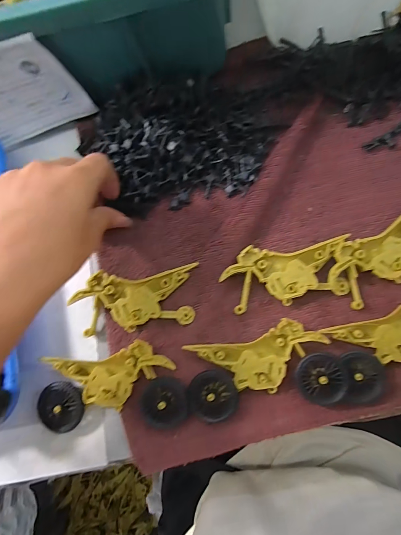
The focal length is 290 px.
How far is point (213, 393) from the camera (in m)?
0.215
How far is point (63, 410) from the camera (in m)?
0.223
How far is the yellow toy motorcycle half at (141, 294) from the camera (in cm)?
23.3
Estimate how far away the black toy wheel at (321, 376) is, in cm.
21.3
